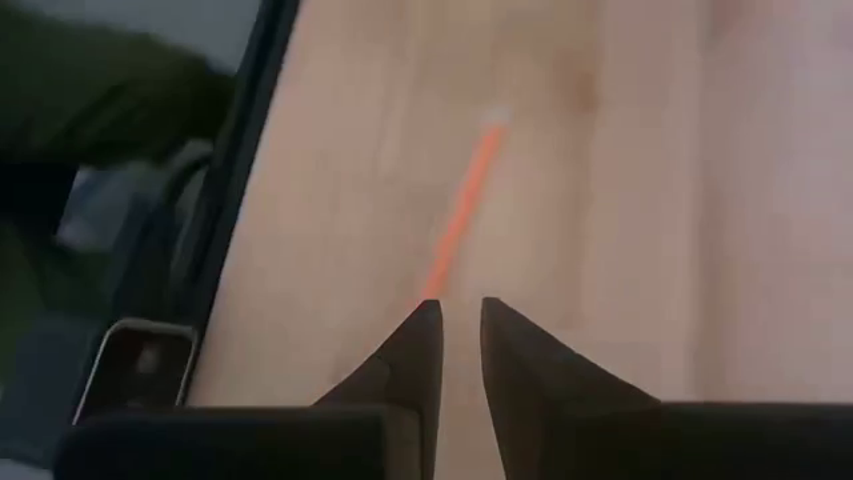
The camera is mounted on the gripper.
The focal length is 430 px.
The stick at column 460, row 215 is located 8 centimeters from the end effector's fingertips.
